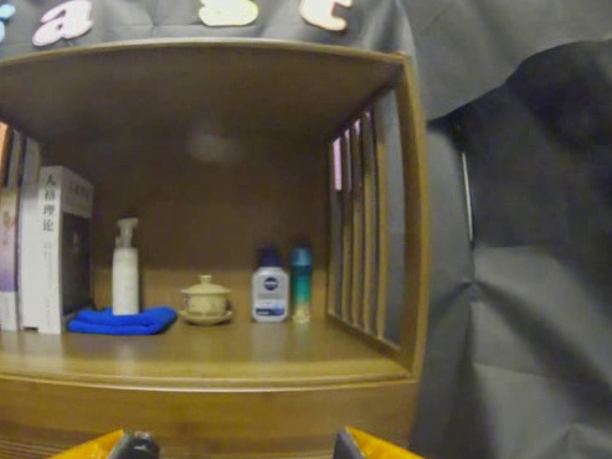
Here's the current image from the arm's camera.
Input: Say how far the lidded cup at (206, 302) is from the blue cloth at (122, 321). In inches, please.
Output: 5.5 in
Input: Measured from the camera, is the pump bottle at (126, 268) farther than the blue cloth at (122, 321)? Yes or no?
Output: yes
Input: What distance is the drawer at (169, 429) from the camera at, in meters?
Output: 0.309 m
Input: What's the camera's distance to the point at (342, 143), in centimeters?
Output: 65.2 cm
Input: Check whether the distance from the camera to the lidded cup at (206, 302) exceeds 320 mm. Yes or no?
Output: yes
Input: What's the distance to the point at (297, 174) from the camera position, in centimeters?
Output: 73.9 cm
